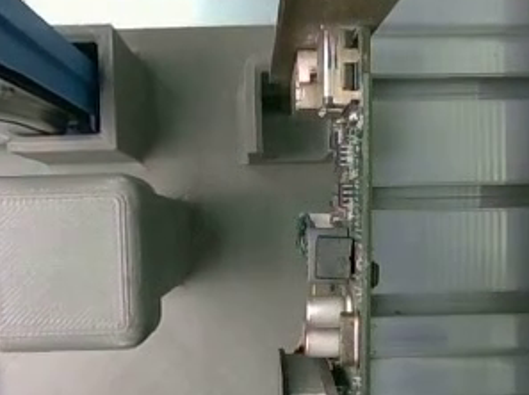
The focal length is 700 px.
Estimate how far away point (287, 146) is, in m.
0.235
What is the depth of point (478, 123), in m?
0.256
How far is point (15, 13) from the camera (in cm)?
14.8
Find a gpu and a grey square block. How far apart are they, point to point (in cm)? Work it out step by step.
Gpu: pixel (342, 260), depth ≈ 14.5 cm
Grey square block: pixel (66, 260), depth ≈ 11.2 cm
Offset across the image ≈ 4.7 cm
Depth offset = 14.5 - 11.2 = 3.3 cm
Total distance = sqrt(offset across the image^2 + depth offset^2) = sqrt(4.7^2 + 3.3^2) = 5.7 cm
